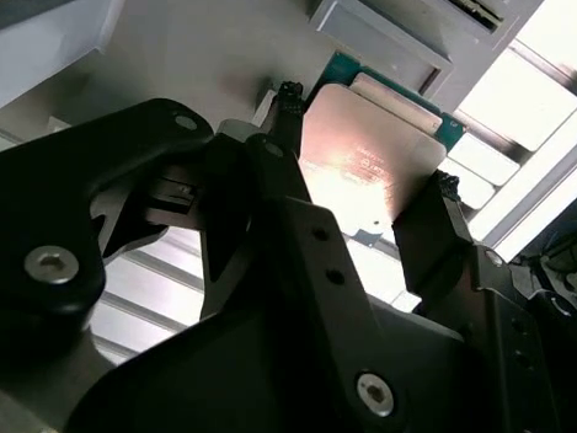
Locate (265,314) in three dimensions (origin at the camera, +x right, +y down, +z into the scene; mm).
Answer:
(-4, 15, 78)

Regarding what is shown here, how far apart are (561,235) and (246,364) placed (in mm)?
1333

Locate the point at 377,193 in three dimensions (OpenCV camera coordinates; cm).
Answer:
(2.7, -0.7, 14.7)

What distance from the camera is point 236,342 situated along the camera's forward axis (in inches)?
2.80

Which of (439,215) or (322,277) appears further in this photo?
(439,215)

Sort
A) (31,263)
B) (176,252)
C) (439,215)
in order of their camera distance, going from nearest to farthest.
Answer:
(31,263)
(439,215)
(176,252)

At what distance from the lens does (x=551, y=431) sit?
7.0 cm

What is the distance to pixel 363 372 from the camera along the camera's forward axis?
0.065 metres

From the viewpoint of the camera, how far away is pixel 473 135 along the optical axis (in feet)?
0.731

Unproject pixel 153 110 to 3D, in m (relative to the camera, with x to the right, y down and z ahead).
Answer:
(-0.029, -0.023, 0.106)

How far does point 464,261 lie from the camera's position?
119mm

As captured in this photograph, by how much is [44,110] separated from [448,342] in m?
0.210

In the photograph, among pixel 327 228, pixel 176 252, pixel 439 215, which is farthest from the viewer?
pixel 176 252

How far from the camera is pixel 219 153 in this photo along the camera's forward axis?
0.110 m

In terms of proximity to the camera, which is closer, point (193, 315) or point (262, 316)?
point (262, 316)

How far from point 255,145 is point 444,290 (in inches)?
2.36

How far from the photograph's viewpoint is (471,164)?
0.757 ft

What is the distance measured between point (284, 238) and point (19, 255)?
38mm

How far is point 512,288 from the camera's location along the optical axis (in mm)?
109

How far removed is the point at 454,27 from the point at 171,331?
237 mm

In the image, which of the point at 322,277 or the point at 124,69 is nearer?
the point at 322,277

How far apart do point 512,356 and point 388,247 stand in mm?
184

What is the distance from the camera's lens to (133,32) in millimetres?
202
